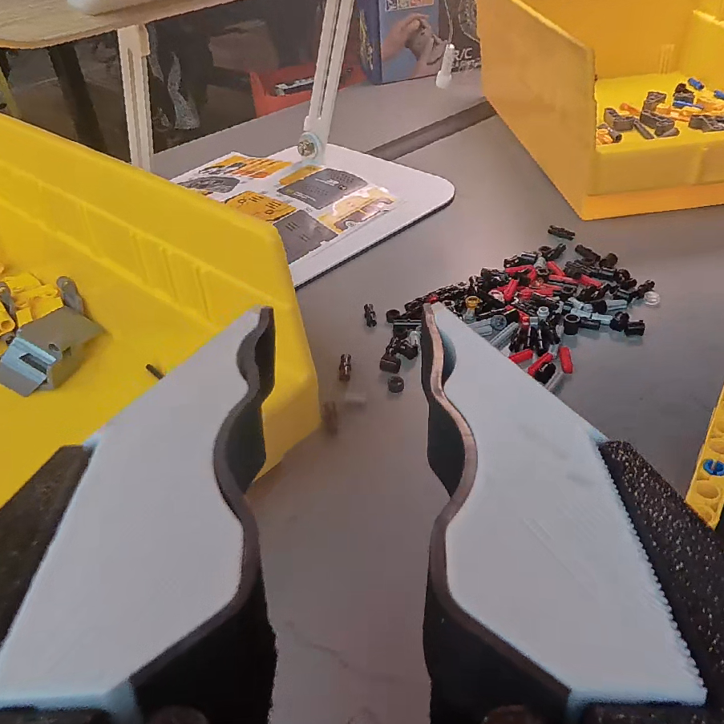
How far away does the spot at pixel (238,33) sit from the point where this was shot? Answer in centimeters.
approximately 250.7 centimeters
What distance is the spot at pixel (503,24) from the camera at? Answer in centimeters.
approximately 49.1 centimeters
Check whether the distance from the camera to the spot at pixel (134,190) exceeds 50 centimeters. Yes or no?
no
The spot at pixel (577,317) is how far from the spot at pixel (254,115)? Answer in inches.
approximately 93.3 inches
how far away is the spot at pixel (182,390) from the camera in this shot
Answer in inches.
approximately 4.2 inches
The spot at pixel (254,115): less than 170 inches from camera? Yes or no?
yes
